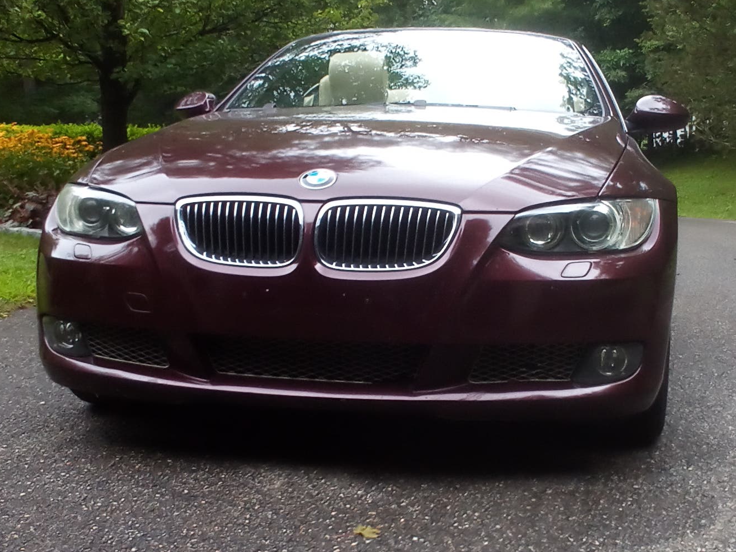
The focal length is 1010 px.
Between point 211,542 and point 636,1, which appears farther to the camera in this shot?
point 636,1

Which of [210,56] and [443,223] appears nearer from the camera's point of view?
[443,223]

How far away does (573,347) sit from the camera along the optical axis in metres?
2.77

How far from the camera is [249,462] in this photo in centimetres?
304

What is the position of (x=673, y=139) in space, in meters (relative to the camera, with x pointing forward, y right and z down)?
(34.31, 10.45, -4.65)

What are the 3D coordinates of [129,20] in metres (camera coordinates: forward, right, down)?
(8.85, -2.04, -2.18)

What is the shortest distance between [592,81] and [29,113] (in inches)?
1045

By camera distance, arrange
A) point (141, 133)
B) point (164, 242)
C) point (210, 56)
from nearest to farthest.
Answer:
point (164, 242) → point (210, 56) → point (141, 133)

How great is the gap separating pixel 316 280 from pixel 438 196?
1.33 feet

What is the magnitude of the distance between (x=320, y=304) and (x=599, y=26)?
35972 millimetres

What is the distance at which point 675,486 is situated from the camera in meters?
2.85

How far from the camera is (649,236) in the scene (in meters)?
2.86

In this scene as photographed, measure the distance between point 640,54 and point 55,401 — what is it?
34.2 m

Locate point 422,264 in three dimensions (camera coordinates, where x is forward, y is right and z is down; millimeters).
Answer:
(2728, 150, -31)

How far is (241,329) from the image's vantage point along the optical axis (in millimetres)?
2807

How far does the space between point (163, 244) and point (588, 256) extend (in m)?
1.19

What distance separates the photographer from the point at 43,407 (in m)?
3.70

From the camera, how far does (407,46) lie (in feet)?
15.2

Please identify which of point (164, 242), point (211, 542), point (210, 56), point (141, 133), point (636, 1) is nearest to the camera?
point (211, 542)

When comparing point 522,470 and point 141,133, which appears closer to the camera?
point 522,470

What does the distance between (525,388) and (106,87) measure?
327 inches

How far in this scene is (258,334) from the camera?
9.19 ft

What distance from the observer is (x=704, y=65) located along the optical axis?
90.9ft
